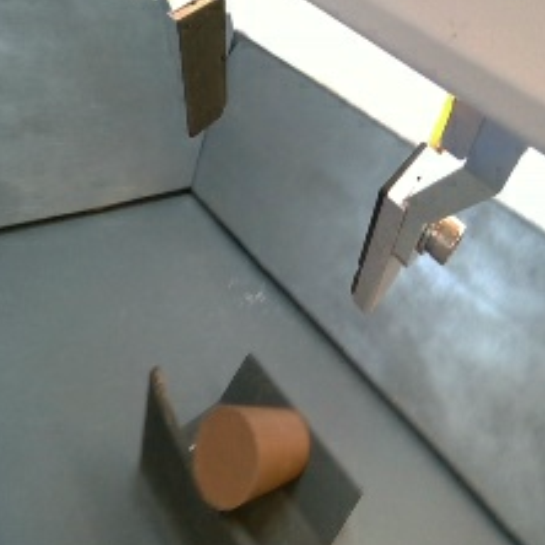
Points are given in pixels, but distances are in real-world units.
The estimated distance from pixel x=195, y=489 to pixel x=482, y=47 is 21.8 centimeters.
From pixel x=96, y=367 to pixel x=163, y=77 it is 33.3 centimeters.
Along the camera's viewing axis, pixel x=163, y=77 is 52.1 centimeters out.
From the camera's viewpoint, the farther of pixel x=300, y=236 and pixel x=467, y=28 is pixel x=300, y=236.
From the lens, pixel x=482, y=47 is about 6.1 centimeters away.
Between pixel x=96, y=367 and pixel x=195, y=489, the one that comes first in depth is pixel x=195, y=489.
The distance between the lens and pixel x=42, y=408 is 27.8 centimeters.
